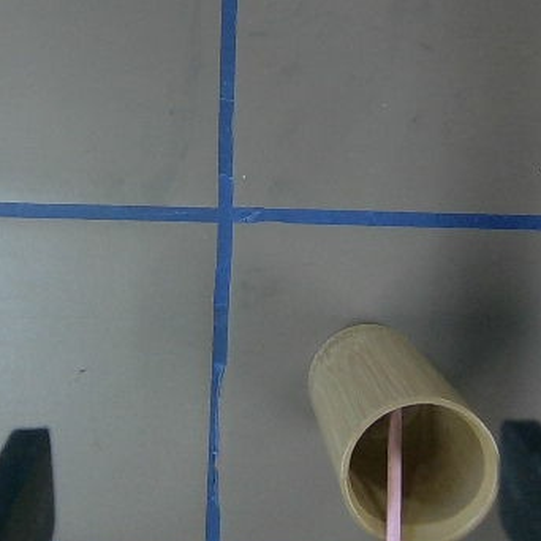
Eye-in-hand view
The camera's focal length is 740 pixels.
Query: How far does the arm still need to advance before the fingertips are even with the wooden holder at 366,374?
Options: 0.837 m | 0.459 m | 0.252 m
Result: 0.252 m
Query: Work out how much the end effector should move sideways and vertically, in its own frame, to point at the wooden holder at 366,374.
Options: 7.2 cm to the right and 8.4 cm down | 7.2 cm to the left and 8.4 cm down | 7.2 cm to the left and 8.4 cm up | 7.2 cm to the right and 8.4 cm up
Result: 7.2 cm to the right and 8.4 cm down
